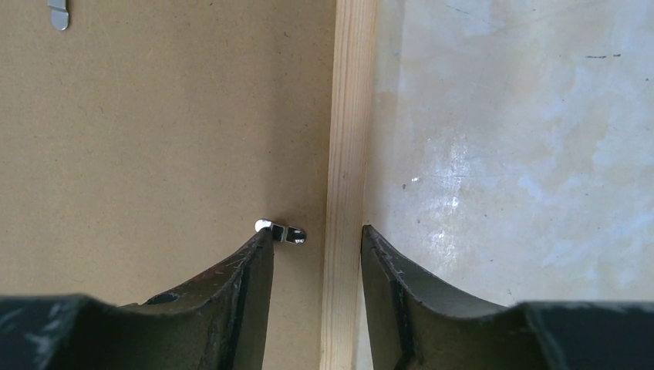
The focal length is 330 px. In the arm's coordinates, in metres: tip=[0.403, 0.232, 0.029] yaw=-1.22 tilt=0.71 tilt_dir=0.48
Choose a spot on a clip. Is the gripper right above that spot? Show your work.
Clip: pixel (281, 232)
Going straight down, the gripper lands at: (320, 228)
Error right in the picture ≈ -0.017 m
Error up in the picture ≈ -0.001 m
Picture right, in the arm's axes = (cos(yaw), sin(yaw)) = (cos(-1.22), sin(-1.22)) = (0.344, -0.939)
Picture up, in the arm's axes = (-sin(yaw), cos(yaw)) = (0.939, 0.344)
Move = error right * picture right + error up * picture up = -0.017 * (0.344, -0.939) + (-0.001) * (0.939, 0.344) = (-0.007, 0.016) m
New position = tip + move = (0.403, 0.232) + (-0.007, 0.016) = (0.396, 0.248) m
Length of the move = sqrt((-0.007)^2 + 0.016^2) = 0.017 m
Lined up (within 0.02 m)? 0.017 < 0.02, so yes
